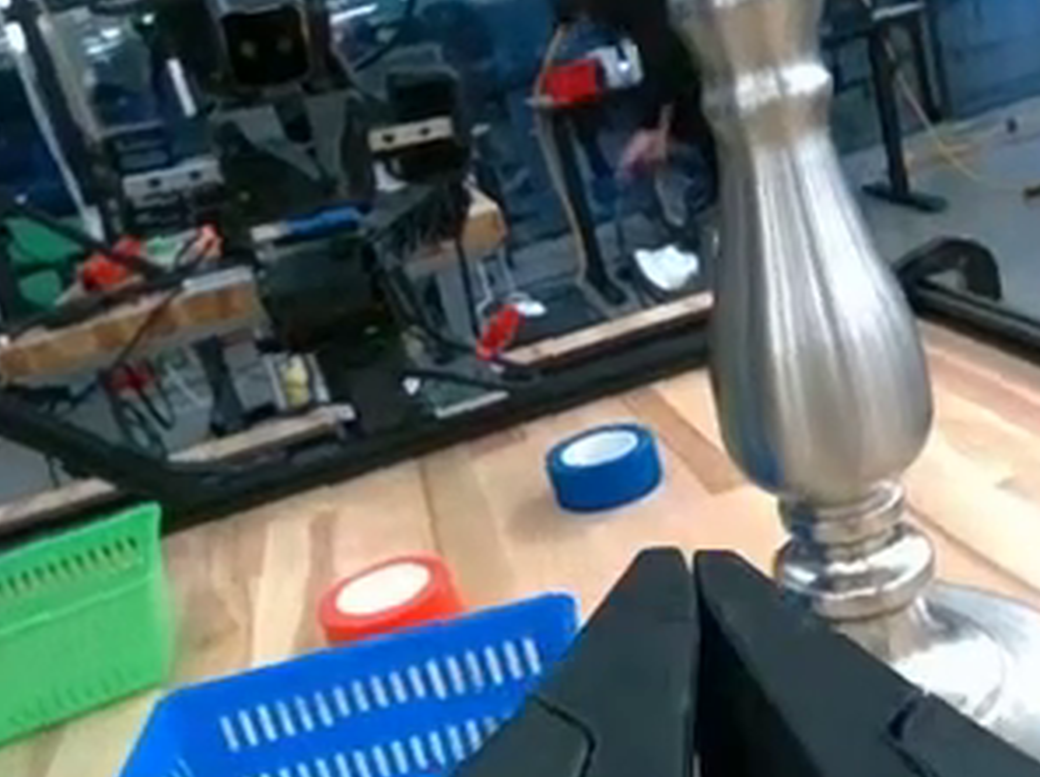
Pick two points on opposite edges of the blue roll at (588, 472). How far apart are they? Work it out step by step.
Physical size ≈ 5.9 cm
Edges: (549, 482), (655, 455)
Size in pixels = sqrt((655 - 549)^2 + (482 - 455)^2) = 109 px
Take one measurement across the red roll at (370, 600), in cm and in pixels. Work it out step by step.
Physical size ≈ 6.1 cm
Edges: (321, 613), (450, 580)
Size in pixels = sqrt((450 - 321)^2 + (613 - 580)^2) = 133 px
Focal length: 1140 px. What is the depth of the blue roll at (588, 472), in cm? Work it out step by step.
Depth = focal length * physical size / size in pixels = 1140 * 5.9 / 109 = 61.7 cm
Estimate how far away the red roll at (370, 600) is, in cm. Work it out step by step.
Depth = focal length * physical size / size in pixels = 1140 * 6.1 / 133 = 52.3 cm
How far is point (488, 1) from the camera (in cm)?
427.9
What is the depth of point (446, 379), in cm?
78.2
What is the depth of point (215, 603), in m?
0.620
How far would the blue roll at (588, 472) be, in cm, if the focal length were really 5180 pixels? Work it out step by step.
Depth = focal length * physical size / size in pixels = 5180 * 5.9 / 109 = 280.4 cm
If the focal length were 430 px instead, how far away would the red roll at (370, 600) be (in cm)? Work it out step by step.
Depth = focal length * physical size / size in pixels = 430 * 6.1 / 133 = 19.7 cm
